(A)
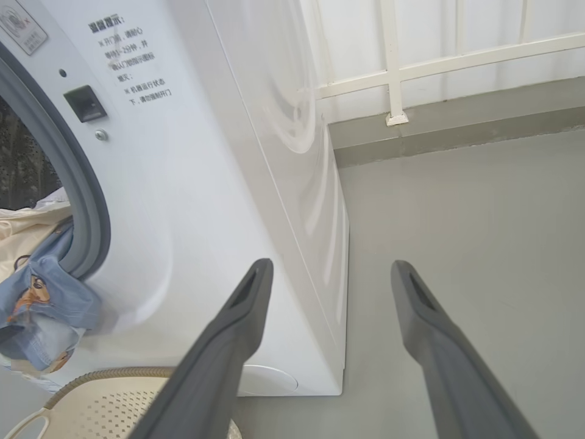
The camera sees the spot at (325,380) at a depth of 37 cm.
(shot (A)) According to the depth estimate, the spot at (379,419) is 39 cm from the camera.
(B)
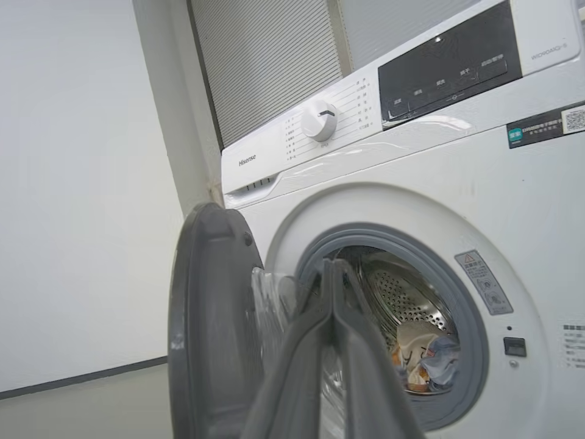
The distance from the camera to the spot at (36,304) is 142 cm.
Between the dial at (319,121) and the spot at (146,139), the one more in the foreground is the dial at (319,121).
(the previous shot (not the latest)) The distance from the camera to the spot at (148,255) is 30 cm.
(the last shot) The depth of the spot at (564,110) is 23 cm.
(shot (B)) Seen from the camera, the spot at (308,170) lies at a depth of 44 cm.
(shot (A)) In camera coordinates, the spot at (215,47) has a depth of 19 cm.
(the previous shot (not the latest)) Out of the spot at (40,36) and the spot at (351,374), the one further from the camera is the spot at (351,374).
